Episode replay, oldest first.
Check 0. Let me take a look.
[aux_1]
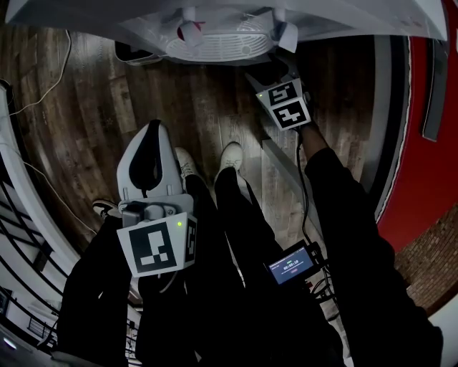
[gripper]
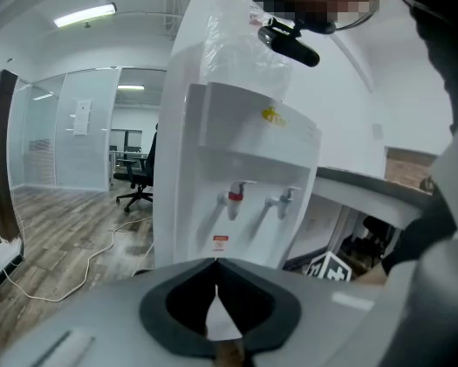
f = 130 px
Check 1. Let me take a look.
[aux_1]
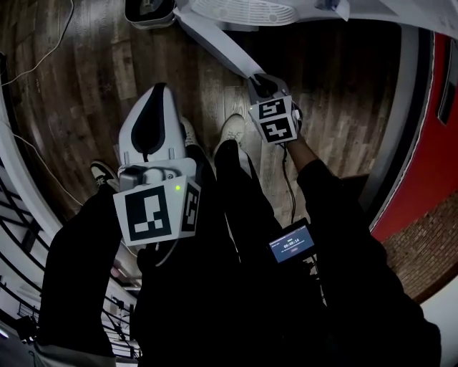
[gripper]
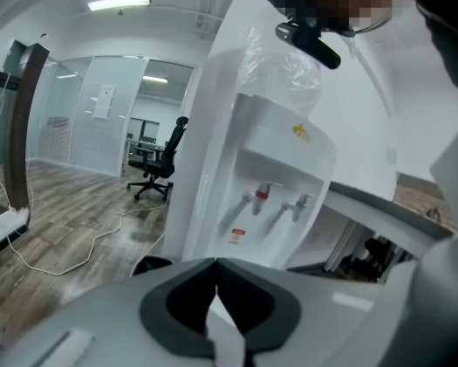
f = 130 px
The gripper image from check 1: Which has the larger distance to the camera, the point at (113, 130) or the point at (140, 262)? The point at (113, 130).
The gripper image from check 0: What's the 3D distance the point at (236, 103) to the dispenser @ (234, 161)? Approx. 0.092 m.
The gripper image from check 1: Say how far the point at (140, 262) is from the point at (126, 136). Approx. 2.408 m.
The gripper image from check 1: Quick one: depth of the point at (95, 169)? Approx. 1.769 m.
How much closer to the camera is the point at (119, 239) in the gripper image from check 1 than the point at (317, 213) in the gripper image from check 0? 0.220 m.
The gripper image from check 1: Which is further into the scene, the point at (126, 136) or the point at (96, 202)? The point at (126, 136).
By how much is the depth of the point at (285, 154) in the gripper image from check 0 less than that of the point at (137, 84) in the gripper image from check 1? 1.512 m.
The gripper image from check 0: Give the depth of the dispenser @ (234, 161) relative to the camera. Approx. 0.230 m.
